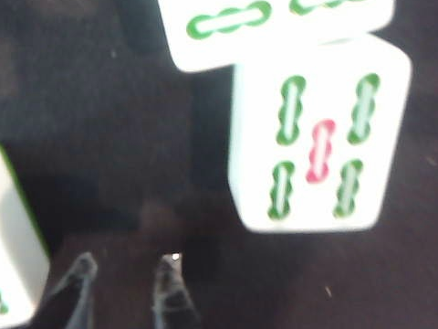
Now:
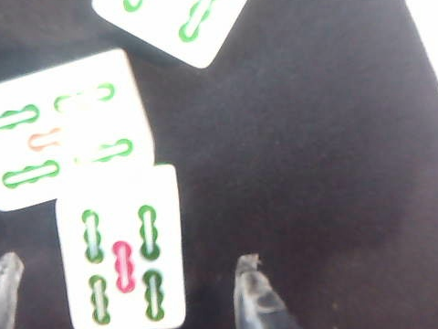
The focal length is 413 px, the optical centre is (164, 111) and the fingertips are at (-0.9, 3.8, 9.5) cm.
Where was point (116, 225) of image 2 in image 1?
[325, 99]
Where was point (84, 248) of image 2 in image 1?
[277, 127]
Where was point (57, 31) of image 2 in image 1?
out of view
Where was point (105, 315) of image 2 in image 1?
[284, 209]
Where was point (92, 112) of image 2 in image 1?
out of view
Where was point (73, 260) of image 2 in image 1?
[259, 141]
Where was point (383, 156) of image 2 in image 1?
out of view
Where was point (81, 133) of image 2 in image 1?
out of view
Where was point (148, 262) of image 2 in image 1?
[352, 147]
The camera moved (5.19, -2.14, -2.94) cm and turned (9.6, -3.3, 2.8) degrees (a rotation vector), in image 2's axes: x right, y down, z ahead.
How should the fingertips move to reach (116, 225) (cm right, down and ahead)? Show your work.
Match in image 1: (325, 99)
Lens distortion: small
Without the rotation = (325, 99) rotated by (-9.6, 3.3, -2.8) degrees = (355, 160)
Shift in x = 355 − 116 = 239 px
Pixels from centre = 355 − 164 = 191 px
Depth = (focal length × move right − pixels from centre × move ahead) / shift = (413 × 5.19 − 191 × (-2.94)) / 239 = (2143.47 − (-561.54)) / 239 = 2705.01 / 239 = 11.3 cm
Right of the camera = (x − centre x) × depth / focal length = (116 − 164) × 11.3 / 413 = -1.3 cm
Down from the camera = (y − centre y) × depth / focal length = (225 − 111) × 11.3 / 413 = 3.1 cm
Offset = (right, down, depth) − fingertips = (-1.3, 3.1, 11.3) − (-0.9, 3.8, 9.5) = (-0.4, -0.7, 1.8) cm
Would closing now pinch that exact spot? no
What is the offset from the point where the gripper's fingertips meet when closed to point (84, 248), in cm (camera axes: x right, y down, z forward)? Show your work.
Match in image 1: (277, 127)
Lens distortion: small
Without the rotation = (277, 127) rotated by (-9.6, 3.3, -2.8) degrees = (308, 192)
Shift in x = 308 − 84 = 224 px
Pixels from centre = 308 − 164 = 144 px
Depth = (focal length × move right − pixels from centre × move ahead) / shift = (413 × 5.19 − 144 × (-2.94)) / 224 = (2143.47 − (-423.36)) / 224 = 2566.83 / 224 = 11.5 cm
Right of the camera = (x − centre x) × depth / focal length = (84 − 164) × 11.5 / 413 = -2.2 cm
Down from the camera = (y − centre y) × depth / focal length = (248 − 111) × 11.5 / 413 = 3.8 cm
Offset = (right, down, depth) − fingertips = (-2.2, 3.8, 11.5) − (-0.9, 3.8, 9.5) = (-1.3, 0.0, 2.0) cm
Would closing now pinch that exact spot? no
